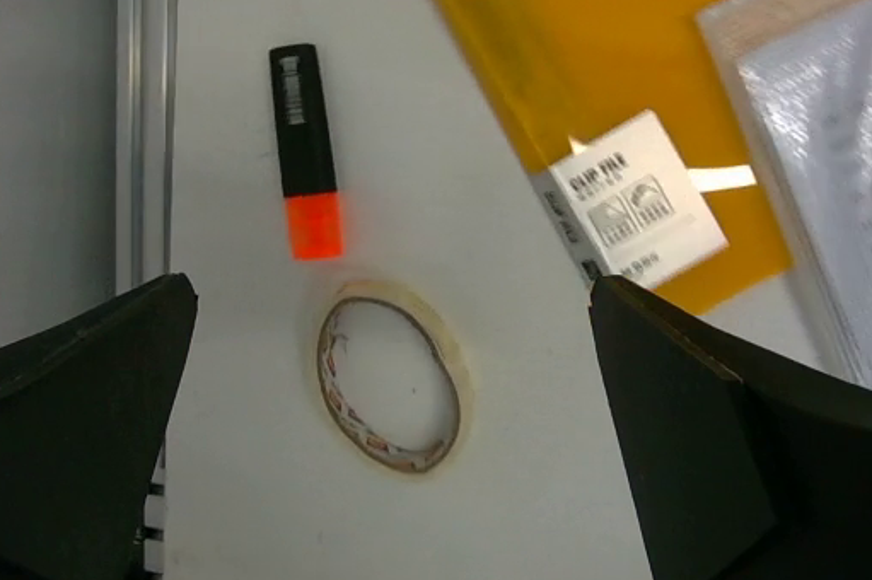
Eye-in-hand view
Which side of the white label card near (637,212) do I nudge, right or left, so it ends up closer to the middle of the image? right
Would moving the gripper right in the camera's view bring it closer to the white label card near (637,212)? yes
